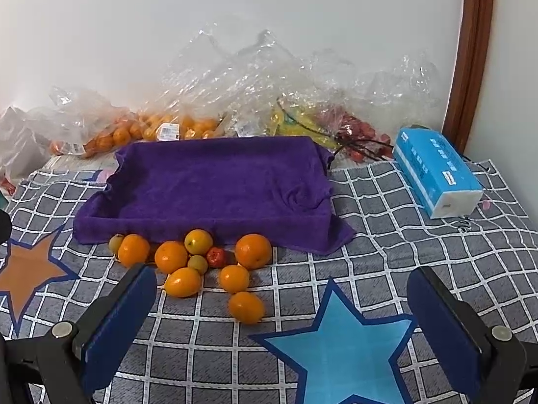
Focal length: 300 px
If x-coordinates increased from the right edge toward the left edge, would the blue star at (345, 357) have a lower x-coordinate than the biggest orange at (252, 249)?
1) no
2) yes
2
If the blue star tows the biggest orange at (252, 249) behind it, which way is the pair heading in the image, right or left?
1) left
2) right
2
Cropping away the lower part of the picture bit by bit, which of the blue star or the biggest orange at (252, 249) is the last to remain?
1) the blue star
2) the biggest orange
2
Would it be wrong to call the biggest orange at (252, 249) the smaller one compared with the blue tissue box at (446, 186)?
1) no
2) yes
1
